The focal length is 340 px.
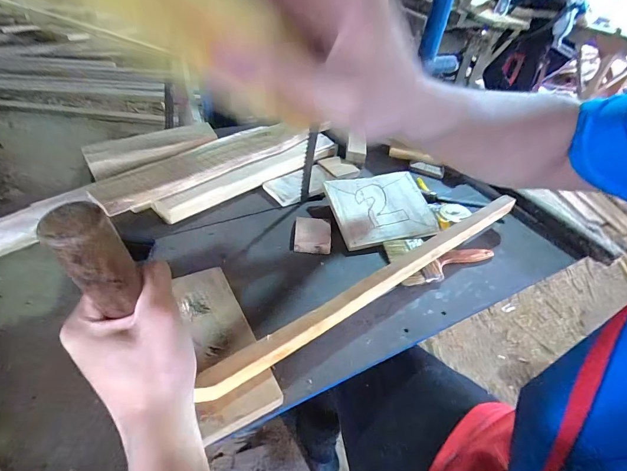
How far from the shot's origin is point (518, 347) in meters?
1.343

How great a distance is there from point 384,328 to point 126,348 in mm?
335

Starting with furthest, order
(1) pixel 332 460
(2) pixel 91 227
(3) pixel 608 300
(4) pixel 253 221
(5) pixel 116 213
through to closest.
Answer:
(3) pixel 608 300, (1) pixel 332 460, (4) pixel 253 221, (5) pixel 116 213, (2) pixel 91 227

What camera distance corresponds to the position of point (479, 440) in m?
0.356

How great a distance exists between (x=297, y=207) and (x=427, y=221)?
234 millimetres

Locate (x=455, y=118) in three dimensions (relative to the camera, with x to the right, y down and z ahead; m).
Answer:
(0.093, -0.077, 0.225)

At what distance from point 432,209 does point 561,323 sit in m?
1.256

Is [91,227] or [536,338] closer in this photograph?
[91,227]

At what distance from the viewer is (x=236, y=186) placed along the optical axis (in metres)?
0.613

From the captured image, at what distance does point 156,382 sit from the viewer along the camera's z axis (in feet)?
0.687

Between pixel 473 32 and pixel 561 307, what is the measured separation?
1.411 metres

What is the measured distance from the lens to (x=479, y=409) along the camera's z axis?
1.347ft

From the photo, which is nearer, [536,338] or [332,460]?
[332,460]

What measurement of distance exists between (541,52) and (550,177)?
243.9 cm

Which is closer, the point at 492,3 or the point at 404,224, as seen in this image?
the point at 404,224

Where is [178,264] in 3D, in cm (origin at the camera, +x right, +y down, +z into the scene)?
(-19.4, 4.2, 49.2)

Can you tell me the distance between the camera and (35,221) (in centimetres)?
49.8

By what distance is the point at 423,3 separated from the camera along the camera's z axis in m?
1.702

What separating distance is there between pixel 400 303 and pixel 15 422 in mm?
1212

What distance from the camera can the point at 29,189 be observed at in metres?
1.719

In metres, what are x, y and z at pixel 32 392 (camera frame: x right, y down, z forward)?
(-0.905, 0.504, 1.099)

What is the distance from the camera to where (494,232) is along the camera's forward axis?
2.112 ft

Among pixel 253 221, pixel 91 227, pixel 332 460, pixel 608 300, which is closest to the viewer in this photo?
pixel 91 227
